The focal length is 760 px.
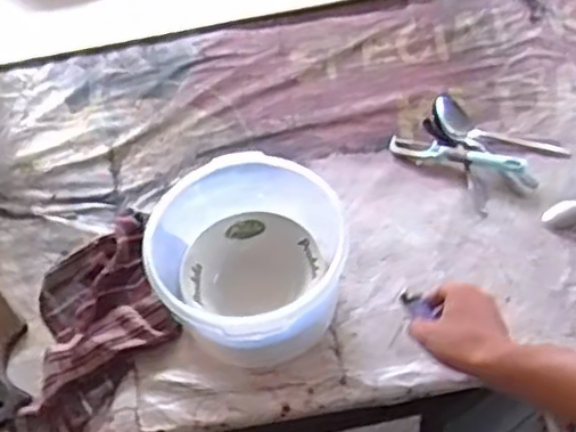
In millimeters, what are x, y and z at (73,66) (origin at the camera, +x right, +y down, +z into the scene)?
(-328, -228, 1164)

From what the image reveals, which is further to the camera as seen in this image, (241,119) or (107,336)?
(241,119)

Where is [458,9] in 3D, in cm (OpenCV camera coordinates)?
(25.9, -31.4, 116.1)

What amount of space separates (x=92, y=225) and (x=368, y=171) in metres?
0.367

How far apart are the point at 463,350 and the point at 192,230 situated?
0.400m

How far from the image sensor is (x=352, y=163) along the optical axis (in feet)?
3.328

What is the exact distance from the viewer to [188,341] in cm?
86.9

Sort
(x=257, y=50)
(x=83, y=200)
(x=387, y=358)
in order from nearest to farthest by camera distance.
(x=387, y=358) → (x=83, y=200) → (x=257, y=50)

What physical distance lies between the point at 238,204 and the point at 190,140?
0.550 feet

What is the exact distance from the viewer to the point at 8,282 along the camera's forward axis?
946 mm

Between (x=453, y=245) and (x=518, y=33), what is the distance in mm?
380

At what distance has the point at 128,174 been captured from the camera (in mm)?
1035

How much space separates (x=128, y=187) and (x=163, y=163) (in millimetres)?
57

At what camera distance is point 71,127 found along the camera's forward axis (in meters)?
1.098

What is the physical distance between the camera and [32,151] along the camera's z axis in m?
1.071

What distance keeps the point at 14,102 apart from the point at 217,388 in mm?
573

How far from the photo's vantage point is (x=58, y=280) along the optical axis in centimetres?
92.9

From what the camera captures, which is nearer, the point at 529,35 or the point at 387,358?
the point at 387,358

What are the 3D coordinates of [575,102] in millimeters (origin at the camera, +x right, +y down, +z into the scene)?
(391, -155, 1037)

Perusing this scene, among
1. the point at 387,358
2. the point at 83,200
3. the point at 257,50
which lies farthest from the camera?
the point at 257,50

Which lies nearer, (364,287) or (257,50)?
(364,287)

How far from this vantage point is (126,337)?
86.5cm

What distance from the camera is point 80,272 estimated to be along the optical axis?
92.8cm
